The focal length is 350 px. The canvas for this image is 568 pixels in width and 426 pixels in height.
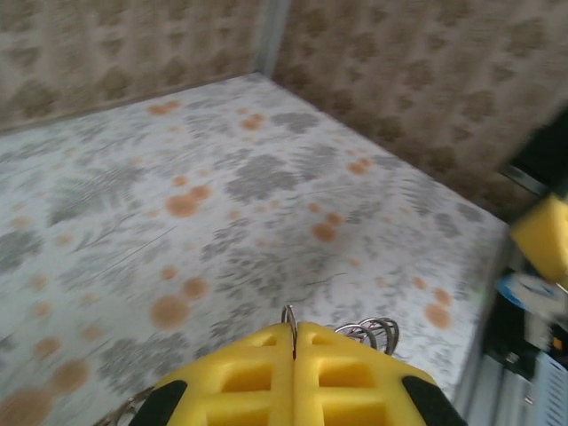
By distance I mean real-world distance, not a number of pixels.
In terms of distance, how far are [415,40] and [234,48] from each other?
0.43 meters

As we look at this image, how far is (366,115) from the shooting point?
856 mm

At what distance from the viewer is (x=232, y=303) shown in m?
0.42

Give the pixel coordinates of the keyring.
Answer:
(373, 329)

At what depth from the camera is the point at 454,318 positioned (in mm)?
493

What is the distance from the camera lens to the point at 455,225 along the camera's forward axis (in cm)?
65.6

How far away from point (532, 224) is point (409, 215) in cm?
47.3

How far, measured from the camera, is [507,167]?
229 millimetres

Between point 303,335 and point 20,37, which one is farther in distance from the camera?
point 20,37

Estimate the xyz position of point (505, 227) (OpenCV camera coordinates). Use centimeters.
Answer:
(44.4, 2.9, 69.7)

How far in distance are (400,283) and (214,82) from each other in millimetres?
648

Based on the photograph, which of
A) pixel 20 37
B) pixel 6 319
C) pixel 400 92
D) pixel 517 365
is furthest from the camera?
pixel 400 92

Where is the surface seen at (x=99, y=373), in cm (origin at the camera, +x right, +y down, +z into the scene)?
(-18.0, 15.3, 32.8)

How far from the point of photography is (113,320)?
36.6 centimetres

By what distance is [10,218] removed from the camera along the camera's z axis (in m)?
0.42

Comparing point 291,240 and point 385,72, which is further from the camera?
point 385,72

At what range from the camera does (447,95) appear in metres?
0.72

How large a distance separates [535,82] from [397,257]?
42.8 centimetres
